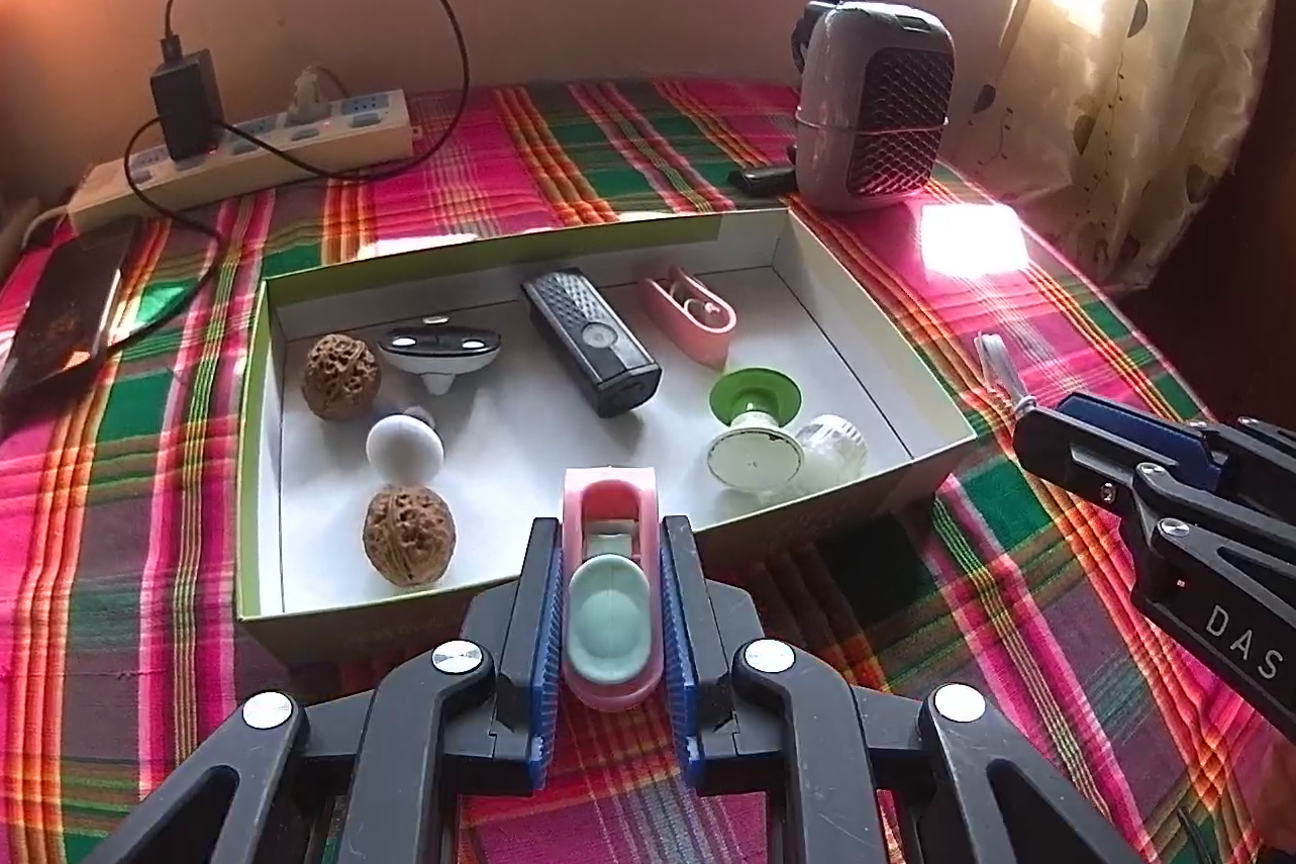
[request] Between the green-and-white round gadget at (756,455) and the pink clip at (683,308), what's the distance?
[reply] 84 mm
[request] What's the overall length of the pink clip at (683,308)?
[reply] 47 mm
[request] I need the actual distance from the box at (514,422) to the black remote at (609,363), not the on-screen one.
[reply] 42 mm
